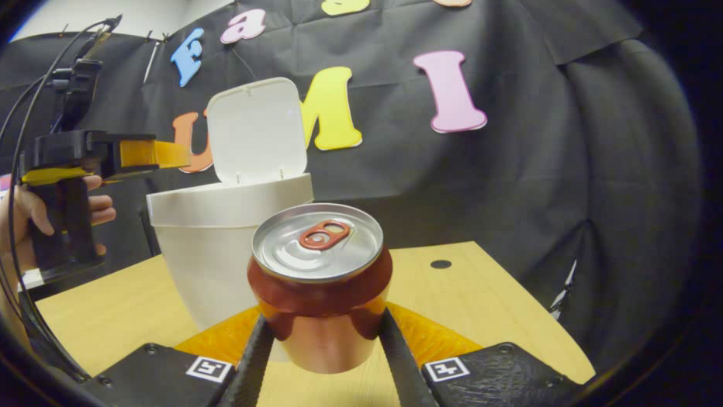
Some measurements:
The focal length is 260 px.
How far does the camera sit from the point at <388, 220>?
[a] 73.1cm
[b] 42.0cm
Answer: [a]
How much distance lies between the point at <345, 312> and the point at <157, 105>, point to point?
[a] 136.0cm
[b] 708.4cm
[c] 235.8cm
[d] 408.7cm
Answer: [a]
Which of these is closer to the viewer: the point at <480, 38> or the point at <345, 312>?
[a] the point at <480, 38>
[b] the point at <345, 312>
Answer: [b]
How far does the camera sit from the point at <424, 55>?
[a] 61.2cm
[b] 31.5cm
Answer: [a]
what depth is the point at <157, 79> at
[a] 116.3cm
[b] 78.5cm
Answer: [b]
